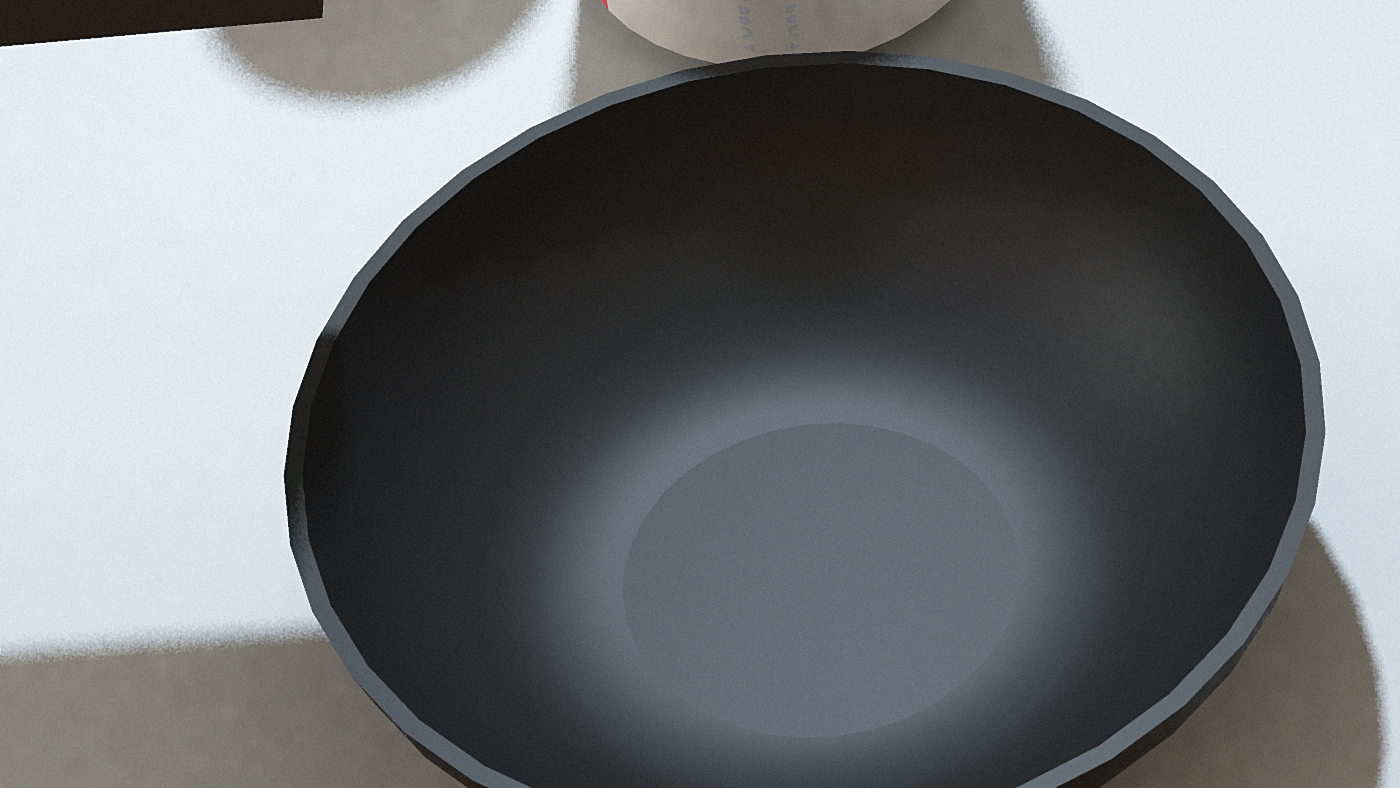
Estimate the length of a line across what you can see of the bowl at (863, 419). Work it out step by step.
Real size ≈ 16.4 cm
Endpoints: (291, 419), (1324, 419)
Size in the image = 1324 − 291 = 1033 px
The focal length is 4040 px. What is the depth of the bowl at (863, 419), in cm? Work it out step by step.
Depth = focal length × real size ÷ size in the image = 4040 × 16.4 ÷ 1033 = 64.1 cm
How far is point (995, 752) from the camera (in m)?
0.64
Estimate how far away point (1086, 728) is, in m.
0.63
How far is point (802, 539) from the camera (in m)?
0.67
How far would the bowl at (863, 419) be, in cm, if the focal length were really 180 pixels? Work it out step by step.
Depth = focal length × real size ÷ size in the image = 180 × 16.4 ÷ 1033 = 2.9 cm
